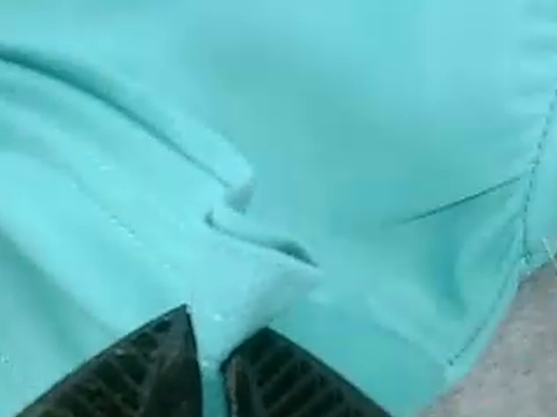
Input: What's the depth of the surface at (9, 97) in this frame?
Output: About 20.0 cm.
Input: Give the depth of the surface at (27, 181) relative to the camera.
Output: About 19.8 cm.
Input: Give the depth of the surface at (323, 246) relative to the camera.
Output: About 22.1 cm.
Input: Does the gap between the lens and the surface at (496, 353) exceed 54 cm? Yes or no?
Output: No.
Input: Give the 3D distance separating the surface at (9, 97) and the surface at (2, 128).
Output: About 0.8 cm.
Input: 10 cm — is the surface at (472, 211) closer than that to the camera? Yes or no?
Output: No.
